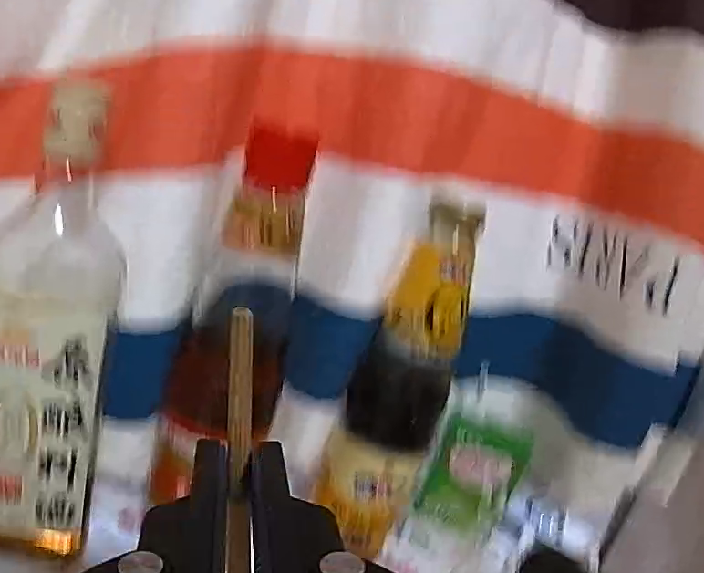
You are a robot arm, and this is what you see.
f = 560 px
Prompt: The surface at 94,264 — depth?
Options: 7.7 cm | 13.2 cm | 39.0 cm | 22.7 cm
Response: 22.7 cm

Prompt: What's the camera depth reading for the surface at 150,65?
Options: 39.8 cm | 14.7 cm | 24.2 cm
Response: 24.2 cm

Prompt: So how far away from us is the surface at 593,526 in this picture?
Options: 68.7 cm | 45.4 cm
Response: 45.4 cm

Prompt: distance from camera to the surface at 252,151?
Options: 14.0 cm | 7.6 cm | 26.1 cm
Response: 26.1 cm

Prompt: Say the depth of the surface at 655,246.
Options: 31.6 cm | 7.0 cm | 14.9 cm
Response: 31.6 cm

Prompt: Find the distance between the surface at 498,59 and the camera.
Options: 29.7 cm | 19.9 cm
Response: 29.7 cm

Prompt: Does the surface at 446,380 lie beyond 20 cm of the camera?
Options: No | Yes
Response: Yes

